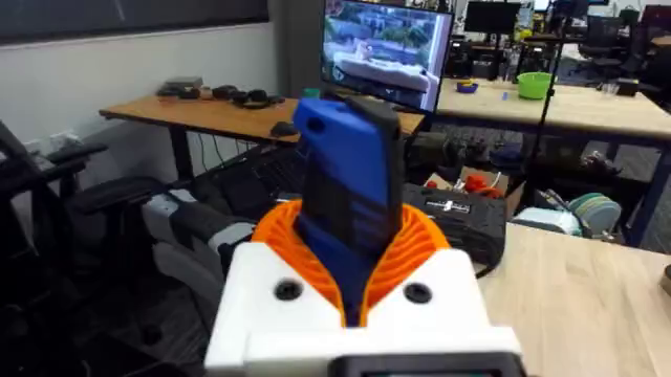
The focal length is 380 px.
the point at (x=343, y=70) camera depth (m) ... 1.77
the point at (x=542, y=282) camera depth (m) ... 0.70
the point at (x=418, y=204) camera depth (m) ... 0.84
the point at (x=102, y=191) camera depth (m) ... 1.68
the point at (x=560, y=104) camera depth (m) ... 2.26
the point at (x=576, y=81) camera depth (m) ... 5.78
